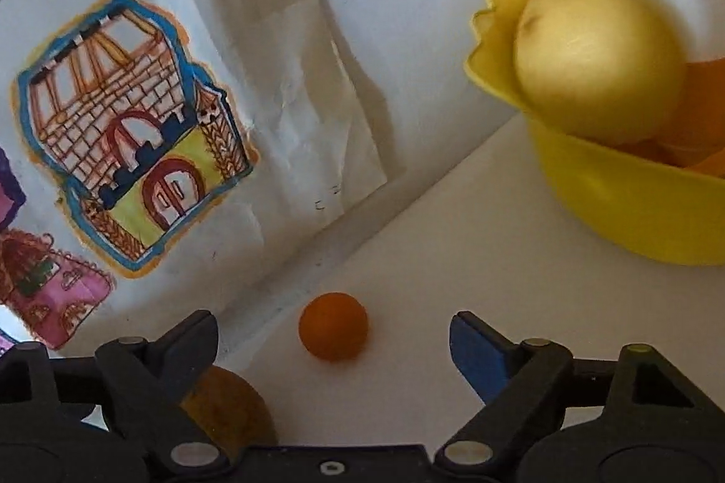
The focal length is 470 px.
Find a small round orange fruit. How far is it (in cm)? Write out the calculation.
Location: (332, 327)
Opposite edges: (298, 328), (370, 328)
Span in the image = 370 - 298 = 72 px
Real span: about 3.4 cm
Distance from the camera = focal length * real span / span in the image = 470 * 3.4 / 72 = 22.2 cm
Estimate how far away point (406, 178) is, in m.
0.264
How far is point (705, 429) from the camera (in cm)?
4.9
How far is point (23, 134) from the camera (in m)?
0.145
